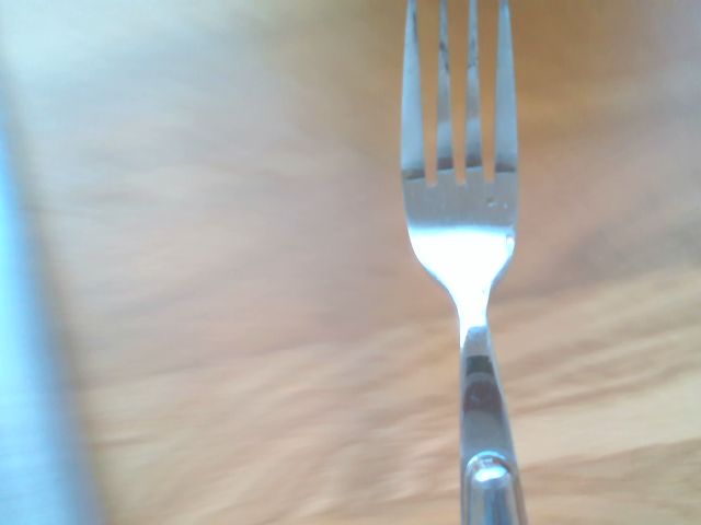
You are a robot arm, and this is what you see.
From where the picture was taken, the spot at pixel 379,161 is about 20 centimeters away.
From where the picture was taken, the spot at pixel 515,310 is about 20 centimeters away.
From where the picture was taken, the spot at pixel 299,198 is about 20 centimeters away.
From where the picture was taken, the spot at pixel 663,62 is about 20 centimeters away.
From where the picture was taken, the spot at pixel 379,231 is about 20 centimeters away.
